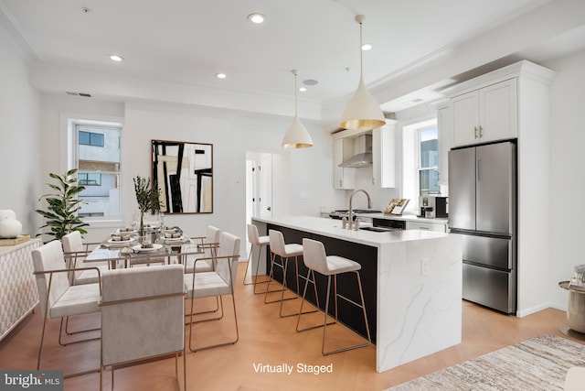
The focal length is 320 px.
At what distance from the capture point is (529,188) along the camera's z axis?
3318 millimetres

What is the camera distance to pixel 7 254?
8.63ft

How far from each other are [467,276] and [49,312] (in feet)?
13.0

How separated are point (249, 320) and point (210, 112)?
3.66 meters

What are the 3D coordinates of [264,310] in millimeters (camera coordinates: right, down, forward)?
(-298, 1233, 3377)

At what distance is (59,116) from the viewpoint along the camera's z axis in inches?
183

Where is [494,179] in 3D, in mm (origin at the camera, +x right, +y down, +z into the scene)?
(2148, -166, 3363)

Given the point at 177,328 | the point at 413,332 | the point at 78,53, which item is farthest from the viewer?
the point at 78,53

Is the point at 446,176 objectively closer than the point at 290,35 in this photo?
No

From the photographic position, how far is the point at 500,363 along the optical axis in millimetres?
2330

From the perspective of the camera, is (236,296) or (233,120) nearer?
(236,296)

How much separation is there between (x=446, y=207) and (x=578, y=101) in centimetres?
178

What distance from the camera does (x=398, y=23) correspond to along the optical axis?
322cm

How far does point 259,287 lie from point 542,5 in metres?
4.26

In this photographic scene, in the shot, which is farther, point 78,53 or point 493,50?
point 78,53

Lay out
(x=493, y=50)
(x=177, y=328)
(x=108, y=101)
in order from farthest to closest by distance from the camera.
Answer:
(x=108, y=101), (x=493, y=50), (x=177, y=328)

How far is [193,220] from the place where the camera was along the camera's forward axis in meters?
5.33

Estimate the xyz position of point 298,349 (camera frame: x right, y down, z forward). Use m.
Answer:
(0.05, 1.24, 2.55)

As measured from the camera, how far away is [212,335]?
2801 mm

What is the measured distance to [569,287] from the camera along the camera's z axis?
113 inches

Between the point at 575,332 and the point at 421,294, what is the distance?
66.5 inches

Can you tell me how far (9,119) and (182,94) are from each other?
218 centimetres

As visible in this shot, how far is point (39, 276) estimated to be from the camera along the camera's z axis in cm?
203
